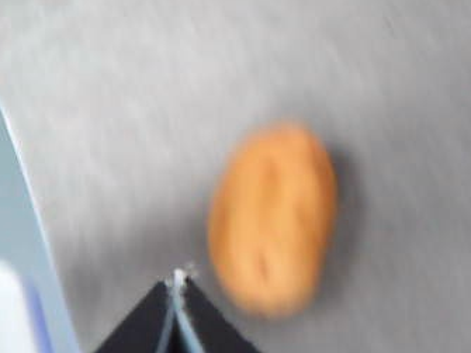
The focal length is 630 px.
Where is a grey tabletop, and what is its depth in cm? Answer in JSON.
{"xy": [450, 48], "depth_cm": 36.4}
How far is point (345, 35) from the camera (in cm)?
39.3
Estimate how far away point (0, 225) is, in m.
1.42
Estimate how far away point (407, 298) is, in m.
0.32
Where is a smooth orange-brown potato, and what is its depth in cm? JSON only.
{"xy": [274, 218], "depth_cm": 30.3}
